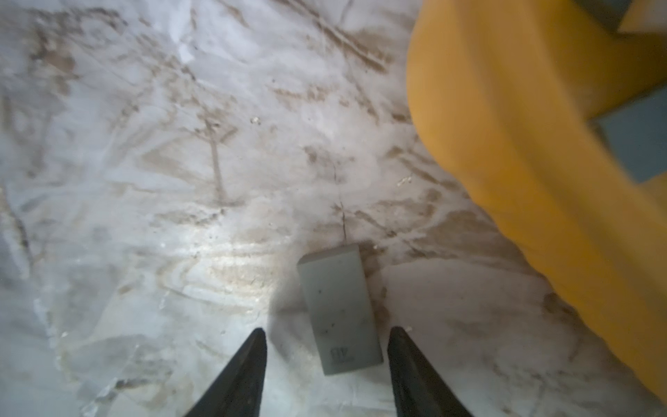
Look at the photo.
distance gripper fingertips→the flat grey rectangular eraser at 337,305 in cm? approx. 1.8 centimetres
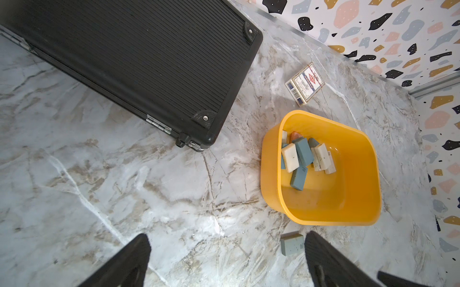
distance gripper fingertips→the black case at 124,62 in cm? approx. 19.6 centimetres
